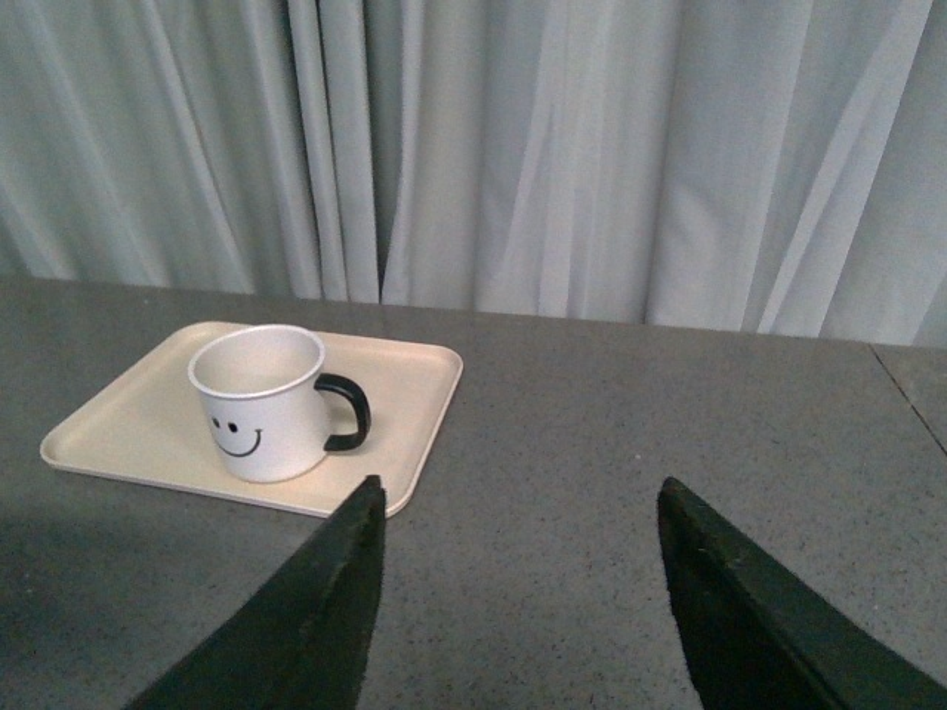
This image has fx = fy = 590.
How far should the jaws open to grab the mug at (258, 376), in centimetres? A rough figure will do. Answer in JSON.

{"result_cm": 9}

